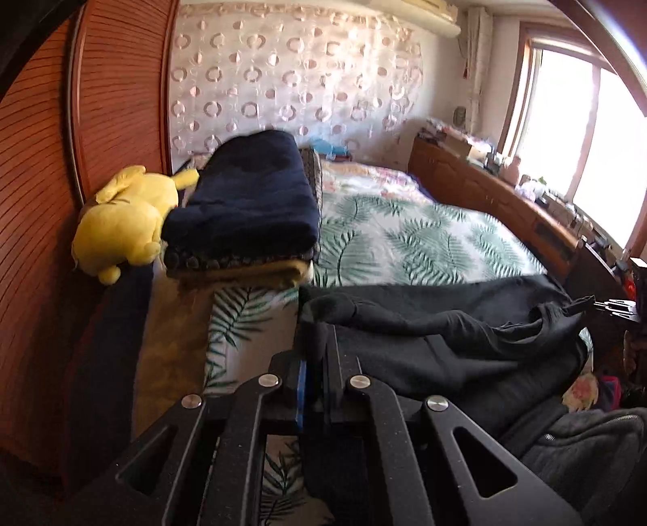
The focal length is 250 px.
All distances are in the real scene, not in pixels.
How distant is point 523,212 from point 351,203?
54.11 inches

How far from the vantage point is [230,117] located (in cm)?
162.8

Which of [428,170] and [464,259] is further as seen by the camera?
[428,170]

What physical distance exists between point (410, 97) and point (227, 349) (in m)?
2.384

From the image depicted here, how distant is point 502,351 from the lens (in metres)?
0.197

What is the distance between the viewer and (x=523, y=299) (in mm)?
252

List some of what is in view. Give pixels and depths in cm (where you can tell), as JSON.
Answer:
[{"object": "yellow plush toy", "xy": [121, 219], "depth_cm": 41.0}, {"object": "wooden wardrobe", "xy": [81, 162]}, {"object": "bed", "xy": [405, 234], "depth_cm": 39.2}, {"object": "black garment", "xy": [445, 336], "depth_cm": 20.0}, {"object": "cluttered wooden cabinet", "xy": [505, 202], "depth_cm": 122.7}]

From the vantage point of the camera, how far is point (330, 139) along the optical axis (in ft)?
6.309

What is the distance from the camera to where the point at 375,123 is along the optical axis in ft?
6.067

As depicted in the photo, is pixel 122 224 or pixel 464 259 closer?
pixel 464 259

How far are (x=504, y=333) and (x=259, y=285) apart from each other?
0.266 m

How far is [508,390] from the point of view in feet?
0.563

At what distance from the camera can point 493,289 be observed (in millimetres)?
263

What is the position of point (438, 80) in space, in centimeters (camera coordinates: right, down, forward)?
(112.3, -179.6, 160.5)

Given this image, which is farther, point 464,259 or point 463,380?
point 464,259

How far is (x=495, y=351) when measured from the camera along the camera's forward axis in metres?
0.197

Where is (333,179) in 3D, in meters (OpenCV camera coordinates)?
(0.080, -0.504, 1.271)

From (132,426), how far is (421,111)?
263.7cm
